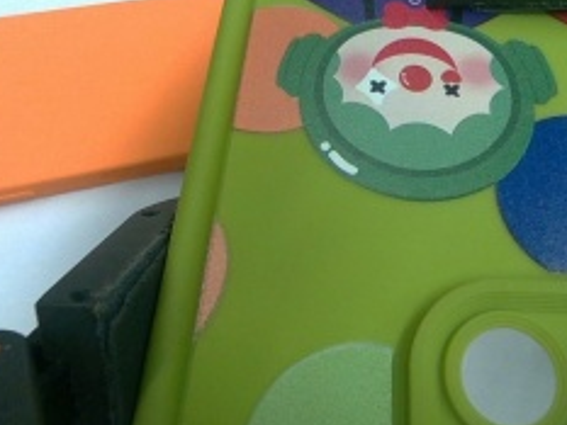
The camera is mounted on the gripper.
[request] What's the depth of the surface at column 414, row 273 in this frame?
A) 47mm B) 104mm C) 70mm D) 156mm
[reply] C)
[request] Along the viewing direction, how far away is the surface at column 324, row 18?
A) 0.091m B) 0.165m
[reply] A)
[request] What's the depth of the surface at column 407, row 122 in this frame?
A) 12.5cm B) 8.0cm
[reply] B)
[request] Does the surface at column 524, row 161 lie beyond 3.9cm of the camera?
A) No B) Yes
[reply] B)
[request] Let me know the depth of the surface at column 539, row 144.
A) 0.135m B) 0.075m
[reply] B)
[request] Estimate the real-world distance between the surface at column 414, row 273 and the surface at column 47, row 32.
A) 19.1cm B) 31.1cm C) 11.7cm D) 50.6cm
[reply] A)
